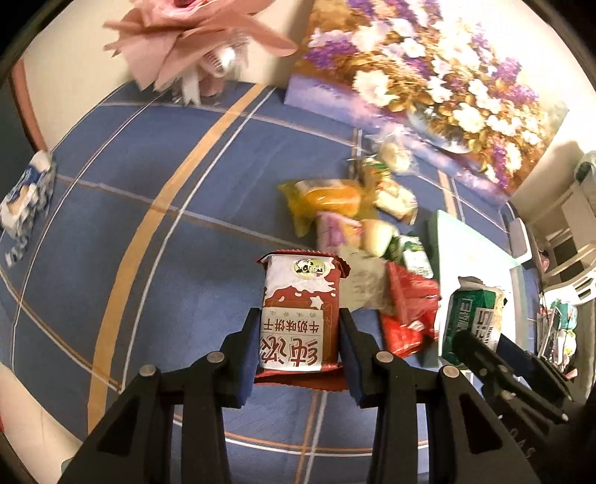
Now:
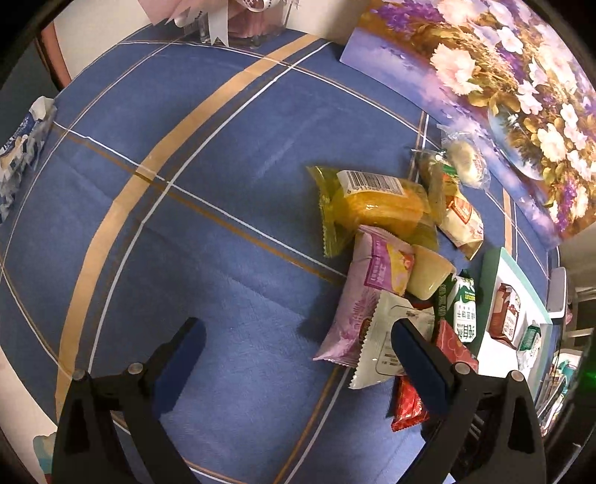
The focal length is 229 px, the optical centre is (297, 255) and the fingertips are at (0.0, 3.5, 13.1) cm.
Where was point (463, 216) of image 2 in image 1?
[392, 193]
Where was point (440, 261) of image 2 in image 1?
[381, 225]
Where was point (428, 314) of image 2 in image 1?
[381, 260]
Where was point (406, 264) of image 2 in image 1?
[355, 230]
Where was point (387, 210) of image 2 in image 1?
[333, 199]
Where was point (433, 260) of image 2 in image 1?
[375, 226]
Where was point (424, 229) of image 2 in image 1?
[364, 208]
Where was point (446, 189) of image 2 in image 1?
[375, 178]
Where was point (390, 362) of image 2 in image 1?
[360, 290]
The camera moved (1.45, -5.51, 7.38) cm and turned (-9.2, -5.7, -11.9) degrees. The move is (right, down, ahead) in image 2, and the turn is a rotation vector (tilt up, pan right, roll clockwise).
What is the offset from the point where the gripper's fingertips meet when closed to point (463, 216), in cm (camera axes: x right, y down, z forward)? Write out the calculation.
In image 1: (392, 193)
Lens distortion: too large to triangulate
Depth by eye ≈ 16.6 cm
Right of the camera ≈ 15.1 cm
Down from the camera ≈ -3.5 cm
Offset = (right, down, depth) - fingertips = (15.1, -3.5, 16.6) - (0.0, 3.5, 13.1) = (15.1, -7.0, 3.5) cm
Between the fingers? no
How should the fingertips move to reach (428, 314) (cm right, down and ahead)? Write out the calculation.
In image 1: (381, 260)
Lens distortion: too large to triangulate
Depth by eye ≈ 14.5 cm
Right of the camera ≈ 9.7 cm
Down from the camera ≈ 4.4 cm
Offset = (right, down, depth) - fingertips = (9.7, 4.4, 14.5) - (0.0, 3.5, 13.1) = (9.7, 0.9, 1.4) cm
Between the fingers? no
